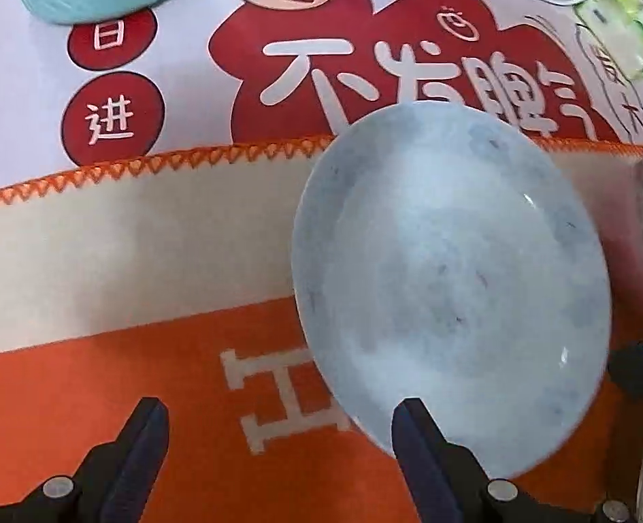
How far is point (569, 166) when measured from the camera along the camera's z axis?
255 millimetres

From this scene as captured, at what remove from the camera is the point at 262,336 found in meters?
0.174

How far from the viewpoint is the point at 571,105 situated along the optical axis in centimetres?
28.0

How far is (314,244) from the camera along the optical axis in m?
0.170

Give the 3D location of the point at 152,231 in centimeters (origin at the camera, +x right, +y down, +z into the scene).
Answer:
(-7.4, -1.4, 17.5)

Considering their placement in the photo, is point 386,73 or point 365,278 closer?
point 365,278

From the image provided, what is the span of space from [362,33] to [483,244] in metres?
0.151

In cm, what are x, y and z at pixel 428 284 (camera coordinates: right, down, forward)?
(5.1, 1.0, 19.4)

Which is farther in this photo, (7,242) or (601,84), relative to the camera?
(601,84)

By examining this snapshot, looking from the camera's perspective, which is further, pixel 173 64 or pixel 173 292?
pixel 173 64

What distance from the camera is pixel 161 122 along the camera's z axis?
0.625 ft

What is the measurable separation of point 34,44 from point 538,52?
14.75 inches

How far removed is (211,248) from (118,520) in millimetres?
128

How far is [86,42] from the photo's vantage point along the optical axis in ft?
0.639

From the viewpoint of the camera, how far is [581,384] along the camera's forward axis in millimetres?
181

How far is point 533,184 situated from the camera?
212 millimetres

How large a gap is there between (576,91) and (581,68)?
46 mm
